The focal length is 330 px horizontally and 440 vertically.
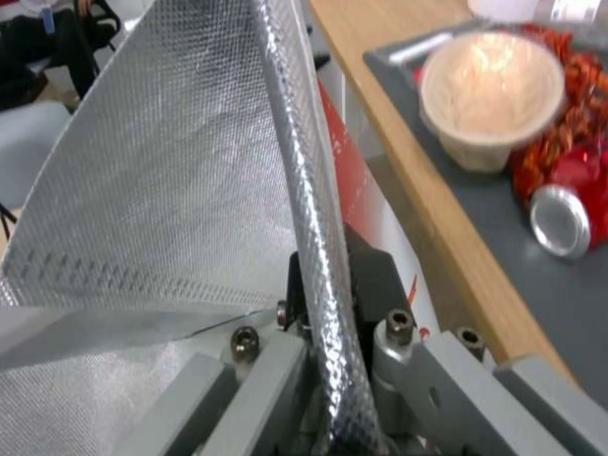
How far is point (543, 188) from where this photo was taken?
0.924ft

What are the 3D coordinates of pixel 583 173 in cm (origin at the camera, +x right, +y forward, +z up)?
(25.4, 29.1, 3.7)

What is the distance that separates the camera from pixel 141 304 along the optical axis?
178 millimetres

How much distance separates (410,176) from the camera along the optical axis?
38.5cm

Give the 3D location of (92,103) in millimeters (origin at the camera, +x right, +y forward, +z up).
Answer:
(-89, 138, 39)

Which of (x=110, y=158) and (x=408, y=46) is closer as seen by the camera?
(x=110, y=158)

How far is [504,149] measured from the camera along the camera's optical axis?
30.4cm

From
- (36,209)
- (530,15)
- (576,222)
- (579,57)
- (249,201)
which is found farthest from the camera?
(530,15)

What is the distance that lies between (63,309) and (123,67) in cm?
9.2

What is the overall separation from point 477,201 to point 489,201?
0.012 meters

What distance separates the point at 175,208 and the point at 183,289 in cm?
3.7

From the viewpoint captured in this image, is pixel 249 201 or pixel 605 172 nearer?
pixel 249 201

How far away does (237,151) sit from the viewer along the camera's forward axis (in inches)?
6.87

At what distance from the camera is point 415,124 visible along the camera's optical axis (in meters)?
0.440

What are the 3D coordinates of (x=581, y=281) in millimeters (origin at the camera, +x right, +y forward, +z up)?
(235, 272, -34)

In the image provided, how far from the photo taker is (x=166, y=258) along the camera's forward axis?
178mm

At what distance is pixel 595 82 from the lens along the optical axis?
397 millimetres

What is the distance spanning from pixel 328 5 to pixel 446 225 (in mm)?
555

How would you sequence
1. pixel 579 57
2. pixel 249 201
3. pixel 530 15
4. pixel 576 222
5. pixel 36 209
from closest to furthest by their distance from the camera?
pixel 36 209
pixel 249 201
pixel 576 222
pixel 579 57
pixel 530 15

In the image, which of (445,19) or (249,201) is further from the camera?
(445,19)

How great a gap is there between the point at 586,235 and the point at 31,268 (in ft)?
1.227

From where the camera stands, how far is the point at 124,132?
0.148 m

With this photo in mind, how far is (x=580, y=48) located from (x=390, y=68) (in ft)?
0.906
